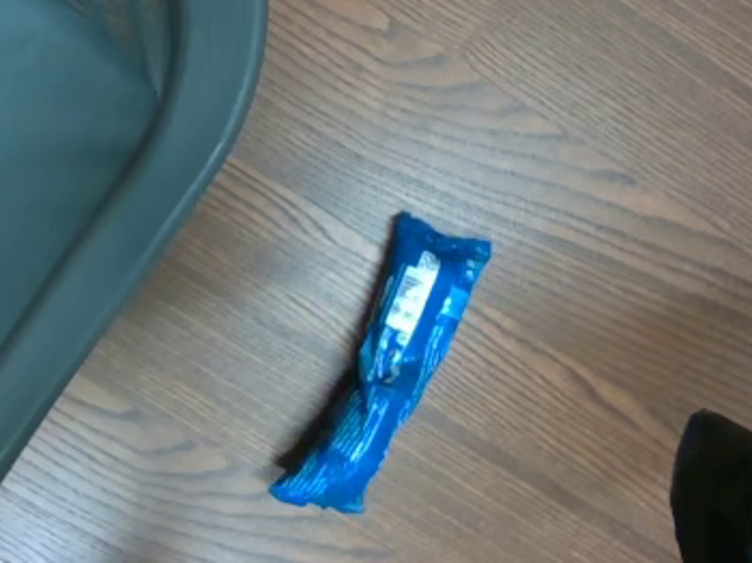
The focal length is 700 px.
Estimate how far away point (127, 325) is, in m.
0.425
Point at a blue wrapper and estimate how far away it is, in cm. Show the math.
Position in the image: (435, 269)
Edge pixels: (320, 504), (443, 236)
Size in pixels = √((443 − 320)² + (504 − 236)²) = 295 px
Physical size ≈ 17.8 cm
Distance = focal length × physical size / size in pixels = 700 × 17.8 / 295 = 42.2 cm
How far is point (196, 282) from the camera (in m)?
0.428
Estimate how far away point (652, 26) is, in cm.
44.5
